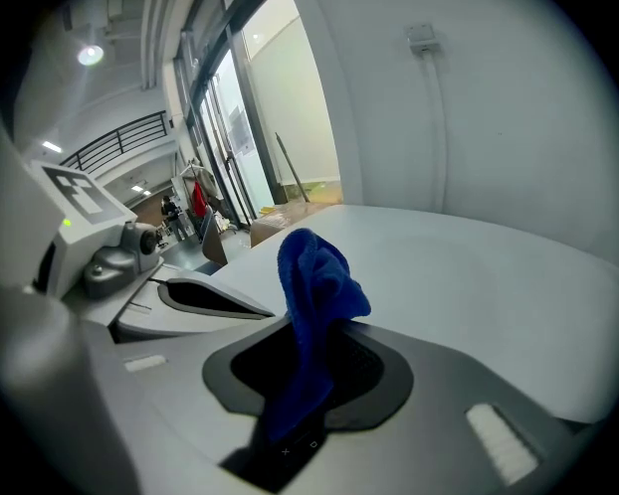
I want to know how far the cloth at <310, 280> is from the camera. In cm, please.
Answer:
Roughly 8.9 cm.
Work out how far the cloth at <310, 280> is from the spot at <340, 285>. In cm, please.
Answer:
It's about 1.8 cm.
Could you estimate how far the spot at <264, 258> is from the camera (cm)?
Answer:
The spot at <264, 258> sits about 31.4 cm away.
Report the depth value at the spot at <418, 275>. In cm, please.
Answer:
Roughly 19.0 cm from the viewpoint.
